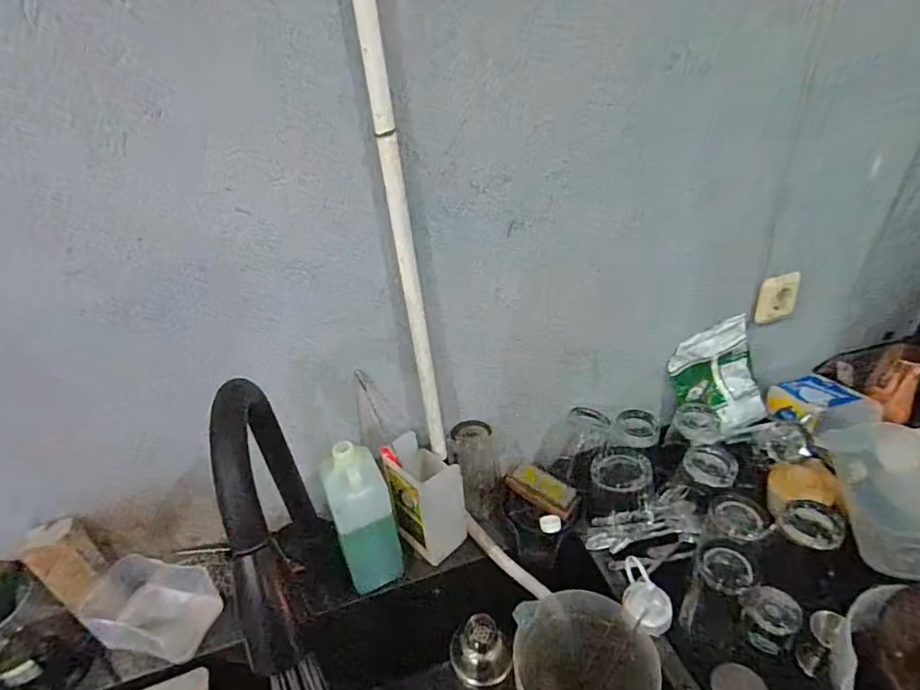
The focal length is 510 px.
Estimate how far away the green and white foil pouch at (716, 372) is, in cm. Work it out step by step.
Endpoints: (709, 327), (729, 430)
Real size ~ 18.1 cm
Size in the image = sqrt((729 - 709)**2 + (430 - 327)**2) = 105 px
Depth = focal length * real size / size in the image = 510 * 18.1 / 105 = 87.9 cm
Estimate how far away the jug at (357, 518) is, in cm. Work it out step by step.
Endpoints: (340, 440), (383, 586)
Real size ~ 19.9 cm
Size in the image = sqrt((383 - 340)**2 + (586 - 440)**2) = 152 px
Depth = focal length * real size / size in the image = 510 * 19.9 / 152 = 66.8 cm
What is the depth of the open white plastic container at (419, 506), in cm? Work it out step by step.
Endpoints: (407, 431), (442, 562)
Real size ~ 19.0 cm
Size in the image = sqrt((442 - 407)**2 + (562 - 431)**2) = 136 px
Depth = focal length * real size / size in the image = 510 * 19.0 / 136 = 71.2 cm
